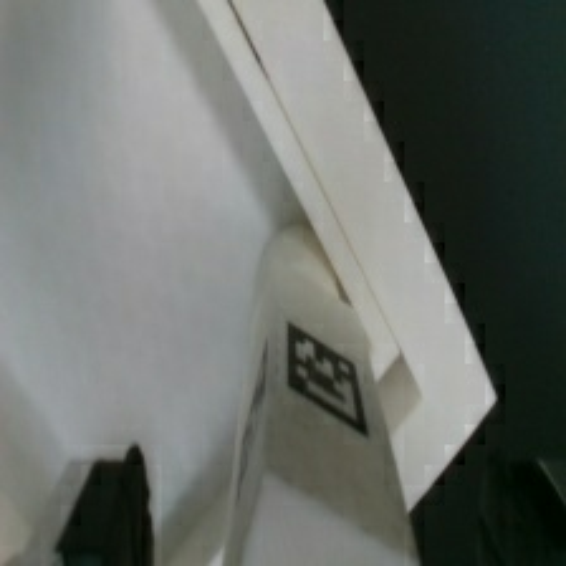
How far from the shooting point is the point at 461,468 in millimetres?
186

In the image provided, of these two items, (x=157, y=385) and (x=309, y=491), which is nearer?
(x=309, y=491)

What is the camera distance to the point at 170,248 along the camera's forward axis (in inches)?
6.30

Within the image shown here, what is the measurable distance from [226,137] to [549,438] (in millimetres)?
164

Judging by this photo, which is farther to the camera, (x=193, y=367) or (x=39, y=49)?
(x=193, y=367)

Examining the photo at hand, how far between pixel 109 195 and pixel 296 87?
81 millimetres

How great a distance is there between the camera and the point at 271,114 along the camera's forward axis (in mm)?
125

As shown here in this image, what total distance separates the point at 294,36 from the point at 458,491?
0.143 m

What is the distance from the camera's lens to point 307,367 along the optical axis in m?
0.097

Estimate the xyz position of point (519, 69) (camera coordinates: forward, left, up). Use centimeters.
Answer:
(15.2, -8.8, 4.5)

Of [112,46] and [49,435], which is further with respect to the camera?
[49,435]

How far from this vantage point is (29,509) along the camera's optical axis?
18.2 centimetres

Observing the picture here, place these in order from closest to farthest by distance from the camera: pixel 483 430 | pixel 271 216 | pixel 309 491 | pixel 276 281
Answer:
pixel 309 491 < pixel 276 281 < pixel 271 216 < pixel 483 430

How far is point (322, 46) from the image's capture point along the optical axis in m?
0.118

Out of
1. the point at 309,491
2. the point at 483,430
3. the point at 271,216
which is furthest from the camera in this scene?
the point at 483,430

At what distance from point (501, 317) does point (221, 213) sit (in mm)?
121

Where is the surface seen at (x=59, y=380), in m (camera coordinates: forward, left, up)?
(0.170, 0.097, -0.024)

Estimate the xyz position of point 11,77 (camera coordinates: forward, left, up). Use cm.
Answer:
(14.5, 10.1, 4.1)

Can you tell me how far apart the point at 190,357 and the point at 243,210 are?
1.70 inches

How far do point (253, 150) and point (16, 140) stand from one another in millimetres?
89

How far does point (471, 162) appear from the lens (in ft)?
0.519

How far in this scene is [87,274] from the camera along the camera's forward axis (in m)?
0.161

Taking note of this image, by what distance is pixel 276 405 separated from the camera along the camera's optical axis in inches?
3.24
